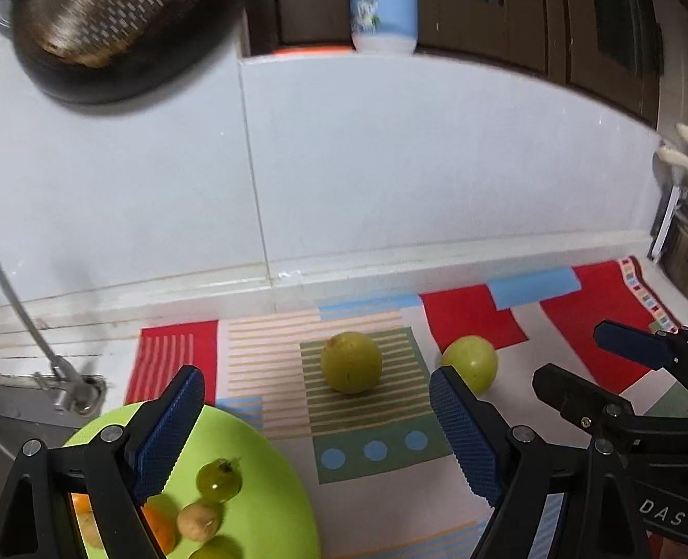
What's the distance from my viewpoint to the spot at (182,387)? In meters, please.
~0.089 m
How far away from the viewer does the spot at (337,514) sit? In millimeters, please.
~165 mm
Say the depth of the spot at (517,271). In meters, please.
~0.348 m
